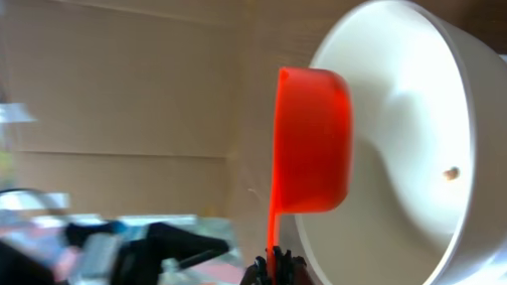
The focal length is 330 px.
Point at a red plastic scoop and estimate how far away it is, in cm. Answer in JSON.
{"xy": [313, 116], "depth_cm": 9.9}
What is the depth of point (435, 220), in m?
0.20
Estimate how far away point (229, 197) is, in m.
1.04
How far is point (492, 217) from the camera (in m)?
0.13
